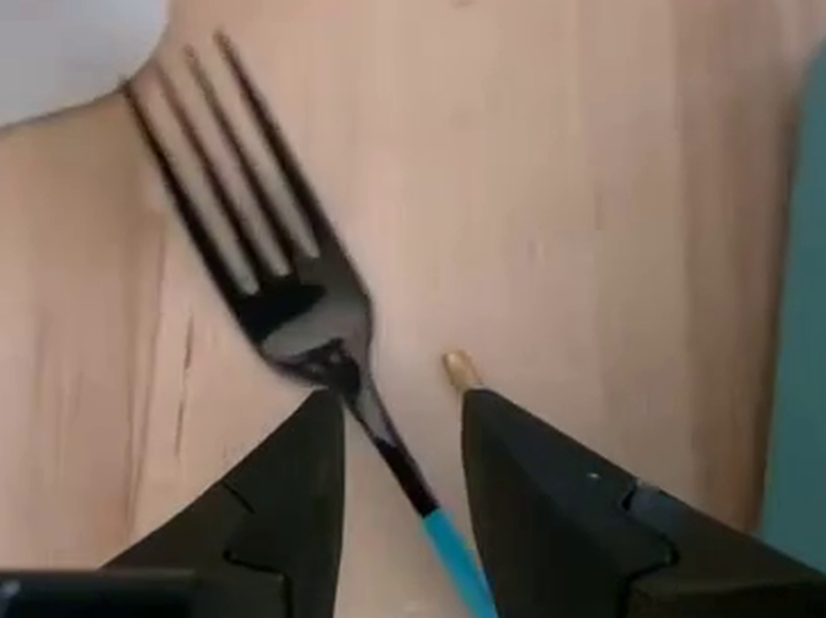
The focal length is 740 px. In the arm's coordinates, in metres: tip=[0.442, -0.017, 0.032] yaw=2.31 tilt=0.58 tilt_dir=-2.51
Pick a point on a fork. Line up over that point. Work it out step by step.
Fork: at (306, 309)
Where the gripper would land: (385, 424)
Error right in the image ≈ -0.015 m
Error up in the image ≈ 0.022 m
Image right, in the arm's axes = (cos(yaw), sin(yaw)) = (cos(2.31), sin(2.31)) = (-0.674, 0.739)
Image up, in the arm's axes = (-sin(yaw), cos(yaw)) = (-0.739, -0.674)
Move = error right × image right + error up × image up = -0.015 × (-0.674, 0.739) + 0.022 × (-0.739, -0.674) = (-0.006, -0.026) m
Goal = tip + move = (0.442, -0.017) + (-0.006, -0.026) = (0.436, -0.043) m
Length of the move = √((-0.006)² + (-0.026)²) = 0.027 m
Lined up already (within 0.02 m)? 0.027 ≥ 0.02, so no
